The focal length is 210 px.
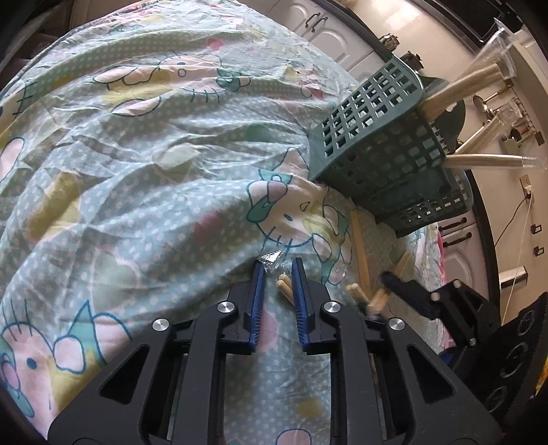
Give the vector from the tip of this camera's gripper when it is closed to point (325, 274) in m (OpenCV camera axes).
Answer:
(0.038, 0.006, 0.015)

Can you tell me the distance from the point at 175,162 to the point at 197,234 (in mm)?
46

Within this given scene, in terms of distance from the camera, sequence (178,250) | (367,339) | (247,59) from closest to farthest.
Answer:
1. (367,339)
2. (178,250)
3. (247,59)

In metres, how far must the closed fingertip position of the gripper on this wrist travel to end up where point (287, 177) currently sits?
0.064

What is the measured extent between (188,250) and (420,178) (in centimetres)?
18.8

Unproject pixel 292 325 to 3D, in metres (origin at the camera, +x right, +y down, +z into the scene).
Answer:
(0.011, 0.064, 0.116)

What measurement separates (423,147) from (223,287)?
16.7 centimetres

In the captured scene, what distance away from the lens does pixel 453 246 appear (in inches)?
22.20

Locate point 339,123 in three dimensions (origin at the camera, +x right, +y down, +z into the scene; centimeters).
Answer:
(5.9, -8.5, 17.0)

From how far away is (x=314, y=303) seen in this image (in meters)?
0.086

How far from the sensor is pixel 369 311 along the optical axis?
13.1 cm

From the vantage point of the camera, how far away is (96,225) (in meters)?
0.072

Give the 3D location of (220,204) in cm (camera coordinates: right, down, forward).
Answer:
(-2.7, -0.7, 10.5)

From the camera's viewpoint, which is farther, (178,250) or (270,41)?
(270,41)

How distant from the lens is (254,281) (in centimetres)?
10.0

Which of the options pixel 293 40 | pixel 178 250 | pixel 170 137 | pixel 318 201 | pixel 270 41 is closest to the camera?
pixel 178 250

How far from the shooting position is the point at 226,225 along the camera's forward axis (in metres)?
0.108

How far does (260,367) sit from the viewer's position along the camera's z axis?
3.70 inches

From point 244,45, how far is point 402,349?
323 millimetres

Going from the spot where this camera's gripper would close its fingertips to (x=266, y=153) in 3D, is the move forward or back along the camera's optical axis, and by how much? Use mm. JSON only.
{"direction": "forward", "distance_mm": 22}

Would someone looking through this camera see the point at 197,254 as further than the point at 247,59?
No

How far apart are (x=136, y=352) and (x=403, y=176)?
21.0cm

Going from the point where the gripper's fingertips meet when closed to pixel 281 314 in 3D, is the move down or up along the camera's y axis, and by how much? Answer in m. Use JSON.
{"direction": "down", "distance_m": 0.021}

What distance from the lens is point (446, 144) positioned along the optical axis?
7.26 inches

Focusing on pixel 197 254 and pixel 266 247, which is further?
pixel 266 247

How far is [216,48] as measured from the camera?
0.171 m

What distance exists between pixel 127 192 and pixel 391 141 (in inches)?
6.65
